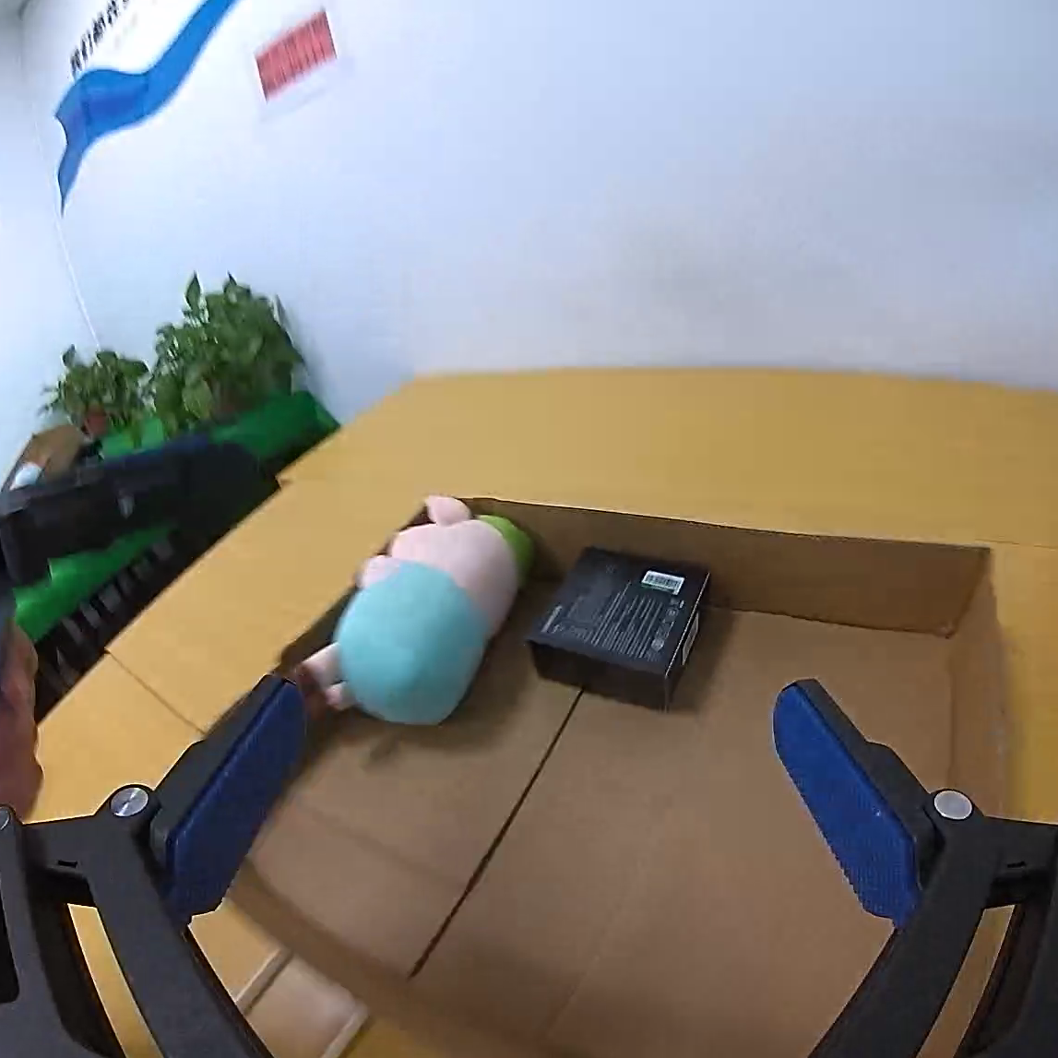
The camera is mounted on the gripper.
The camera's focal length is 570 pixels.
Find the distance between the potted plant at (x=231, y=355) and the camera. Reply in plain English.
I'd say 113 cm.
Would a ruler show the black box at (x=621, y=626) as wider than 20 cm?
No.
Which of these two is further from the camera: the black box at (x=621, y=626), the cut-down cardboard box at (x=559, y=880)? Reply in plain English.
The black box lies farther out.
